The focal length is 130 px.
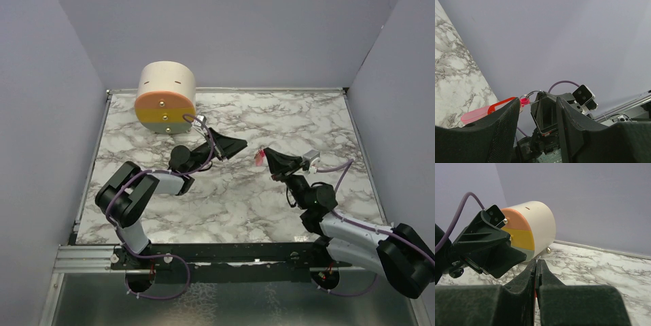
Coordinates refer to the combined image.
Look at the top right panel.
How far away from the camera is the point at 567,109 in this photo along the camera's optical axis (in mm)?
102

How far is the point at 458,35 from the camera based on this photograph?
566mm

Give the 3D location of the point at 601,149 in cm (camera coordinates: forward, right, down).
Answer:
(4.2, 1.9, 2.1)

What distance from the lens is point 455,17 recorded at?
1.918 feet

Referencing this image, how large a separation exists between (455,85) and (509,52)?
12.24 inches

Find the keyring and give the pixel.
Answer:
(524, 100)

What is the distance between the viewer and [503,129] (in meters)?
0.08

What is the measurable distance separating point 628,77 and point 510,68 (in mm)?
683

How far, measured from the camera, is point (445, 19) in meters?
0.52

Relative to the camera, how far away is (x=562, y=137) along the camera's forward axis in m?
0.10

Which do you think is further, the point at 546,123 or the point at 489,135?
the point at 546,123

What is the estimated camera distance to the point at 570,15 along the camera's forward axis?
0.64 meters

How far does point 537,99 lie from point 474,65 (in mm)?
496

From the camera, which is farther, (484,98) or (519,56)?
(519,56)

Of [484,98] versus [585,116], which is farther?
[484,98]

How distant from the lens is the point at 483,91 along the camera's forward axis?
0.58m

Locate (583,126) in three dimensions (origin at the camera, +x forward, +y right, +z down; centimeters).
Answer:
(6.8, 2.0, 2.2)

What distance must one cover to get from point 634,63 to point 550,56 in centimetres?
48.7

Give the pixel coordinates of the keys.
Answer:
[502, 103]
